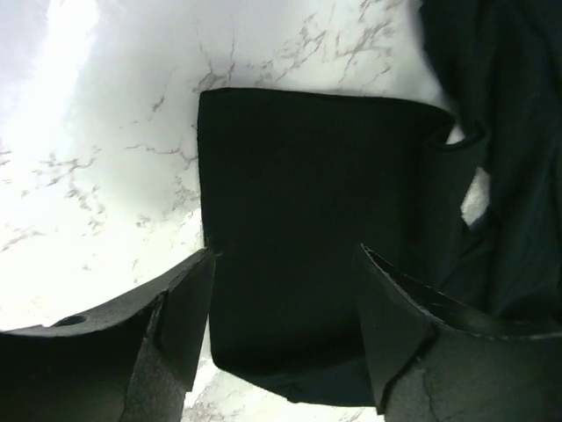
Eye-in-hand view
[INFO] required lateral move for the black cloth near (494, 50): right
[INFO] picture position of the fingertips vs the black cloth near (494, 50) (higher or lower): lower
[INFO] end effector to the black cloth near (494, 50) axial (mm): 78
